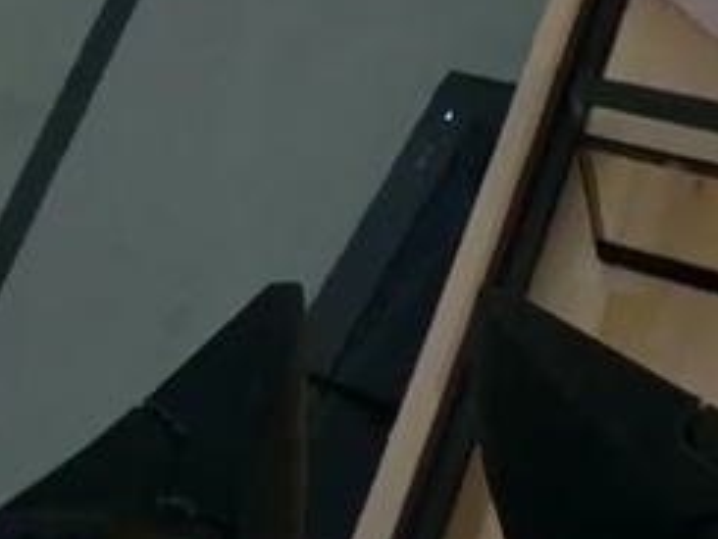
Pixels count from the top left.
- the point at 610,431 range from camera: 0.073 m
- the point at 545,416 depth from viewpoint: 0.084 m
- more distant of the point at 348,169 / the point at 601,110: The point at 348,169
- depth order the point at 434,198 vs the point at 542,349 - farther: The point at 434,198
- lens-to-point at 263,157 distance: 1.507 m
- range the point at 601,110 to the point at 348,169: 1.124 m
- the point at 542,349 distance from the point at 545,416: 0.007 m
